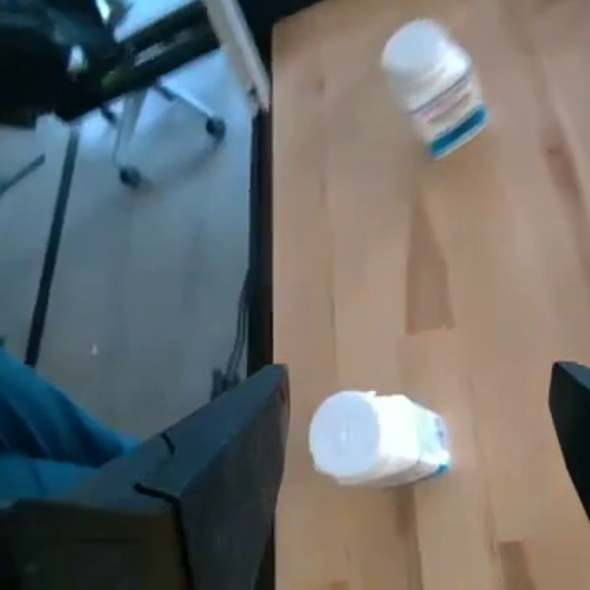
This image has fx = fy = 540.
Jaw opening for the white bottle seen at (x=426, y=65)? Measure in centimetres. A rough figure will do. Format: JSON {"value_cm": 5}
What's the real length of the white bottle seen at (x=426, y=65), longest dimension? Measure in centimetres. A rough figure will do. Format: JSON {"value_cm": 9}
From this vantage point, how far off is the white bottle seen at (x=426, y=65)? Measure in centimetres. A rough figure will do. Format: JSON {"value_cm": 32}
